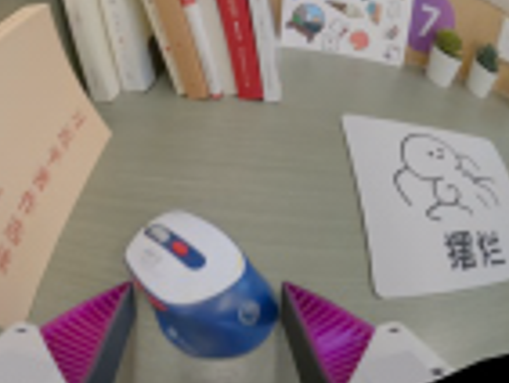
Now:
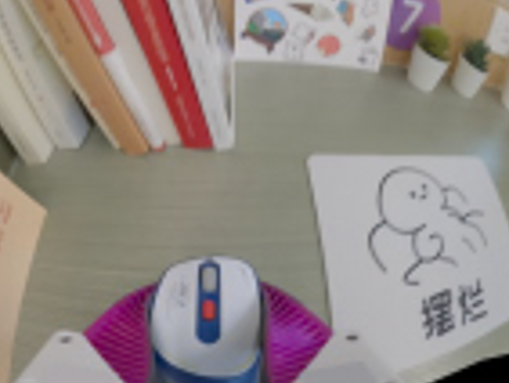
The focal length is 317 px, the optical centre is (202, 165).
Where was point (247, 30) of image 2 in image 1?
[291, 21]
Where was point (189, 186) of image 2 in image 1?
[242, 124]
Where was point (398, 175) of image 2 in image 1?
[418, 138]
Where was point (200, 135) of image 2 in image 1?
[253, 85]
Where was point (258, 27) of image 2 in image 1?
[301, 19]
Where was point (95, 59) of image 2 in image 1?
[179, 8]
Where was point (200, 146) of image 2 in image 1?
[252, 97]
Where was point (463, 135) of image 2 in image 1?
[475, 123]
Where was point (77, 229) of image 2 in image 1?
[140, 148]
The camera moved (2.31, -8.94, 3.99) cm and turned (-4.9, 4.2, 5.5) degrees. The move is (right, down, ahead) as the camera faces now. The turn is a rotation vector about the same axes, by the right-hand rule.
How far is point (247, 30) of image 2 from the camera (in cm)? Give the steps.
Match in image 1: (291, 21)
Lens distortion: too large to triangulate
Estimated depth ≈ 36.6 cm
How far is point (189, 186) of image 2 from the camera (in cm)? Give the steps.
Match in image 1: (242, 124)
Lens distortion: small
With the camera's turn undone = (242, 124) rotated by (4.9, -4.2, -5.5) degrees = (214, 94)
Shift in y = 94 − 186 = -92 px
Pixels from centre = 94 − 165 = -71 px
Depth = (focal length × move down − pixels from centre × move ahead) ÷ shift = (317 × (-8.94) − (-71) × 3.99) ÷ (-92) = (-2833.98 − (-283.29)) ÷ (-92) = -2550.69 ÷ (-92) = 27.7 cm
